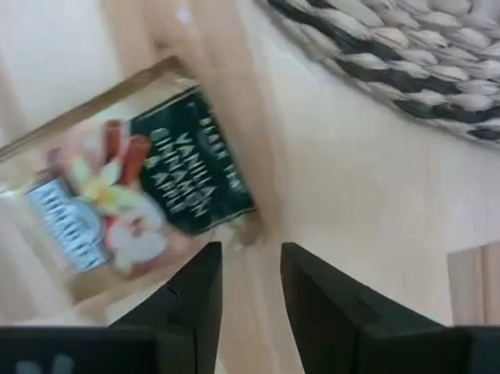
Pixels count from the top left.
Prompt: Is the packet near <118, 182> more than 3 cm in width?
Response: Yep

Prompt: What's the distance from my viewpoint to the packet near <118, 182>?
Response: 0.116 m

